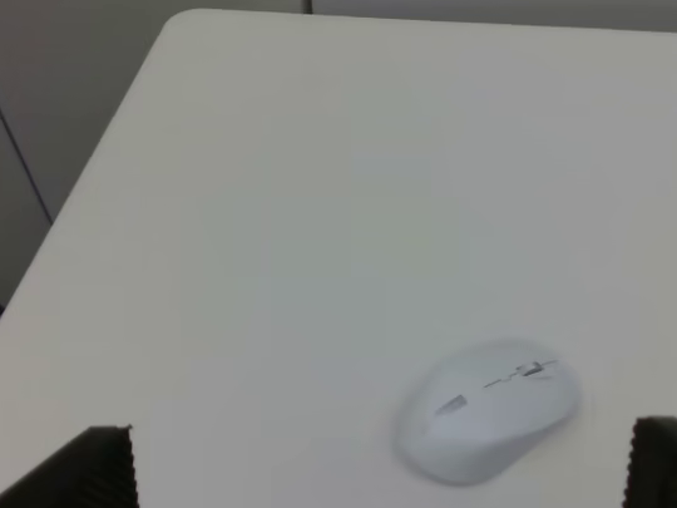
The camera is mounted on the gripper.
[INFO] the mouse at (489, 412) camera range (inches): 15.7
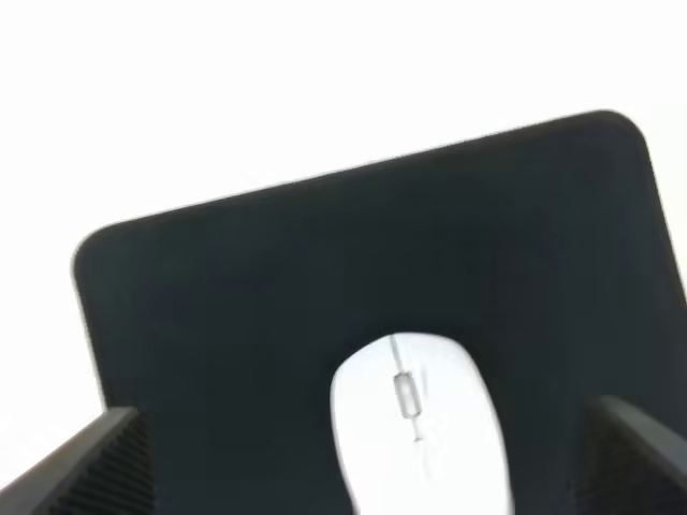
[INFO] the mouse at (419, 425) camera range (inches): 9.4
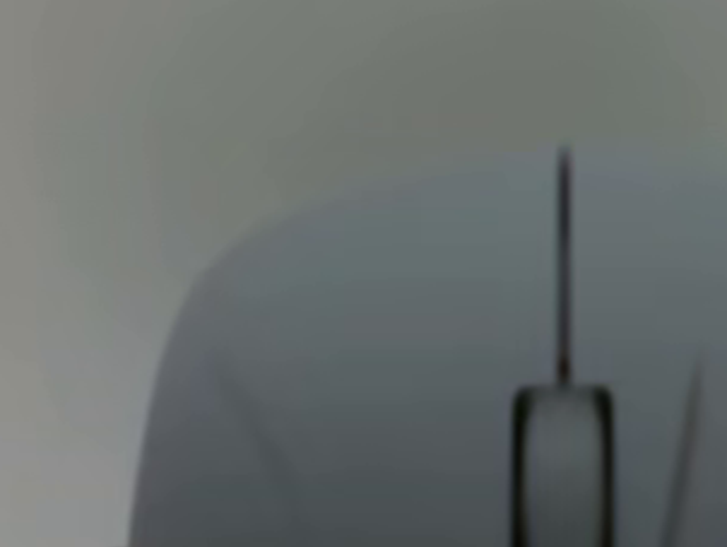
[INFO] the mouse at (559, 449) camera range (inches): 3.5
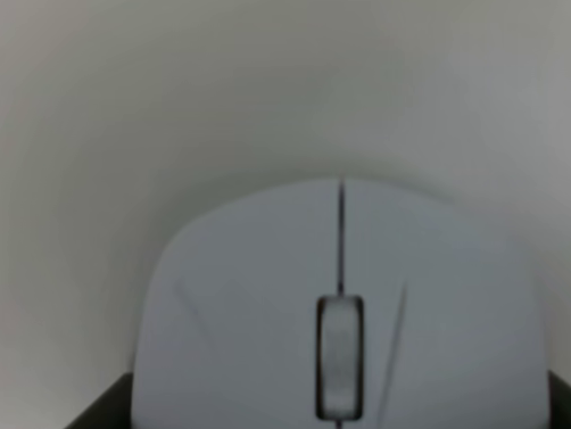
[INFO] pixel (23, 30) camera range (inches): 3.5
